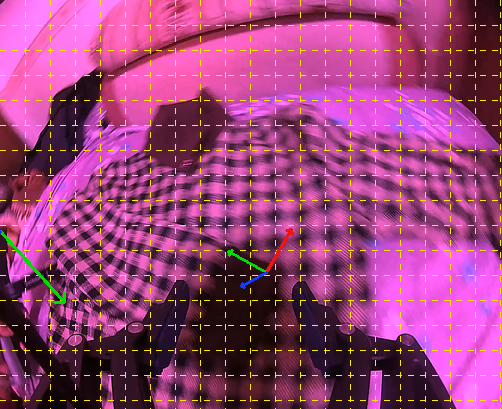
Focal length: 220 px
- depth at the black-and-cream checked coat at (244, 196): 24.4 cm.
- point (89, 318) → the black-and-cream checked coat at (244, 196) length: 24.3 cm.
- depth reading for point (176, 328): 8.4 cm.
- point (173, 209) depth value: 25.6 cm.
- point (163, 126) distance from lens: 34.4 cm.
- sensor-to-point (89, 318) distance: 18.4 cm.
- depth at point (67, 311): 19.1 cm.
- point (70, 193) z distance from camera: 39.7 cm.
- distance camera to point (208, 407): 11.5 cm.
